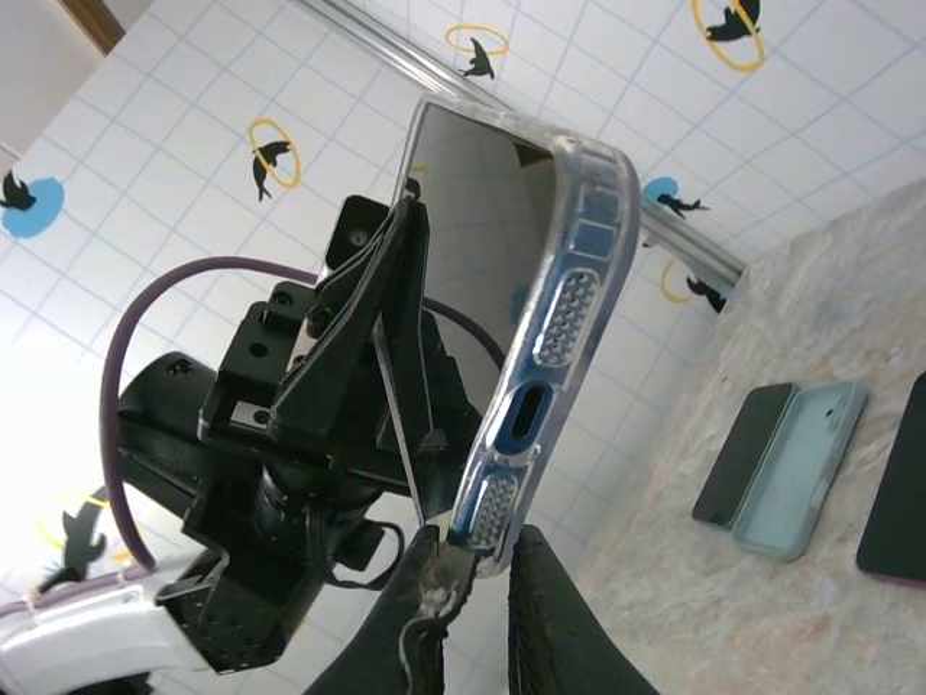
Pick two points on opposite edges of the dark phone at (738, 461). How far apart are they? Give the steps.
Actual size ≈ 14.5 cm
Opposite edges: (709, 522), (776, 384)
Apparent size = √((776 − 709)² + (522 − 384)²) = 153 px
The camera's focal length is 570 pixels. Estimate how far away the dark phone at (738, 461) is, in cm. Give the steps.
Depth = focal length × actual size / apparent size = 570 × 14.5 / 153 = 54.0 cm
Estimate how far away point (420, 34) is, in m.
0.801
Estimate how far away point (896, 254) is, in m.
0.501
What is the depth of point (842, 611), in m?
0.338
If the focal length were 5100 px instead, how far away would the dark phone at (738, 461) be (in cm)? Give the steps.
Depth = focal length × actual size / apparent size = 5100 × 14.5 / 153 = 483.3 cm
